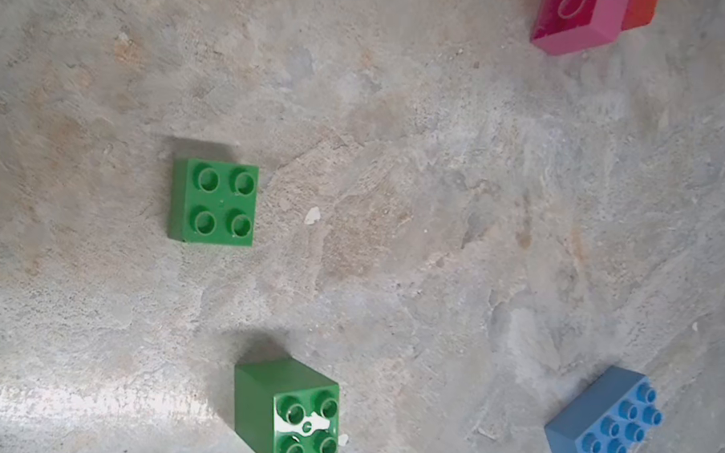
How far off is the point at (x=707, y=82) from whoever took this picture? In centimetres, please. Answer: 41.6 cm.
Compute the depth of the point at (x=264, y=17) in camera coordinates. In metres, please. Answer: 0.235 m.
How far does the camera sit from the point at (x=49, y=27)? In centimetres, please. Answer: 18.2 cm.
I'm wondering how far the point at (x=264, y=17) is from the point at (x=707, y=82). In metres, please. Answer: 0.297 m.
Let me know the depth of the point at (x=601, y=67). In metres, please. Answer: 0.361 m.
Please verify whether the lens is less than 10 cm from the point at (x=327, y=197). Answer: No.
